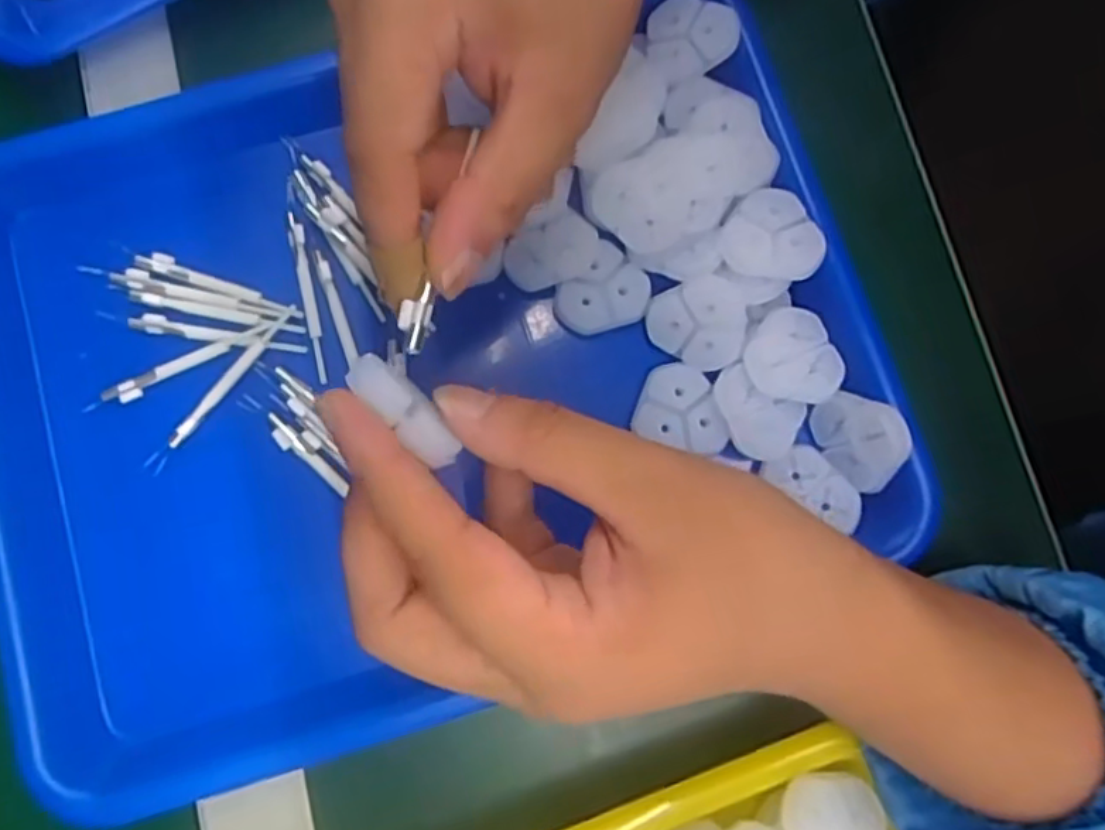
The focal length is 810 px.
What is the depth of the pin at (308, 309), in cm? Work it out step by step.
Edge pixels: (293, 212), (324, 385)
Real size ≈ 7.0 cm
Size in pixels = √((324 - 293)² + (385 - 212)²) = 176 px
Distance from the camera = focal length × real size / size in pixels = 810 × 7.0 / 176 = 32.2 cm
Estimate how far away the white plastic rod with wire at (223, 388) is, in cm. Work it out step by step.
Edge pixels: (288, 311), (175, 449)
Real size ≈ 6.9 cm
Size in pixels = √((288 - 175)² + (449 - 311)²) = 178 px
Distance from the camera = focal length × real size / size in pixels = 810 × 6.9 / 178 = 31.4 cm
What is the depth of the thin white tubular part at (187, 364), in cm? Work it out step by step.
Edge pixels: (100, 402), (277, 321)
Real size ≈ 7.6 cm
Size in pixels = √((277 - 100)² + (402 - 321)²) = 195 px
Distance from the camera = focal length × real size / size in pixels = 810 × 7.6 / 195 = 31.6 cm
